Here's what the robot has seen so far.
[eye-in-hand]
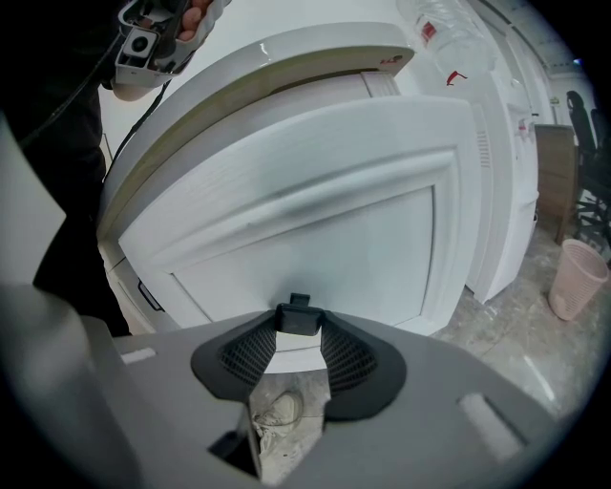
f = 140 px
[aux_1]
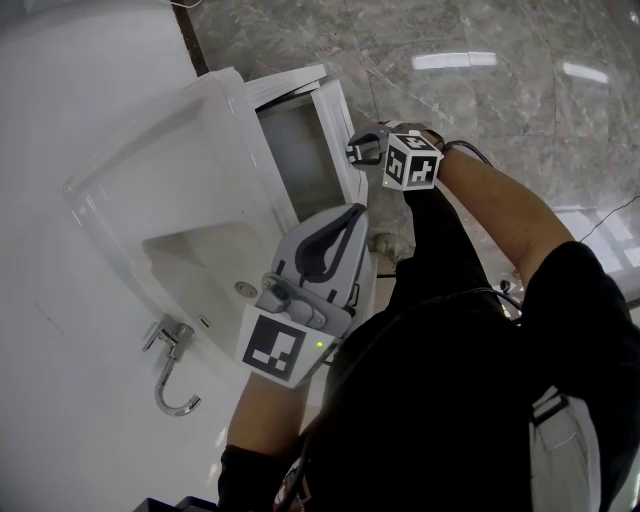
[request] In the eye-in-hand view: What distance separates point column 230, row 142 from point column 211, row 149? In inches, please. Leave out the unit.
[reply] 1.0
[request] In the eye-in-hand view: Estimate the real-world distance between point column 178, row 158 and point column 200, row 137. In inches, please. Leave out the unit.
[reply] 1.7
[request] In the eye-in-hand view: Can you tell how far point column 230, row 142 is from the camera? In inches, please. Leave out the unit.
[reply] 5.3
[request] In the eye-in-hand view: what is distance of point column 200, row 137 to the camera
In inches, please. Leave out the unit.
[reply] 5.1
